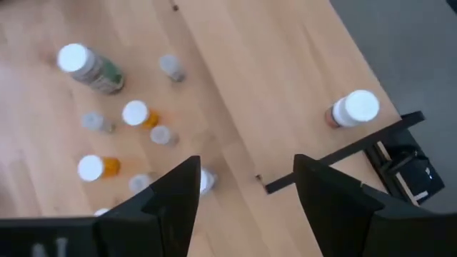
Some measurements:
The gripper should back off from the white bottle seen at [91, 68]; which way should it move sideways?
right
In which horizontal direction in the image should the gripper be moved to increase its clearance from the white cap seen at [91, 166]?
right
In the camera frame, which vertical direction should the end effector take to avoid the white bottle seen at [91, 68]: down or up?
down
To be placed on the white cap seen at [91, 166], does the white bottle seen at [91, 68] have to go down or up in the frame?
down
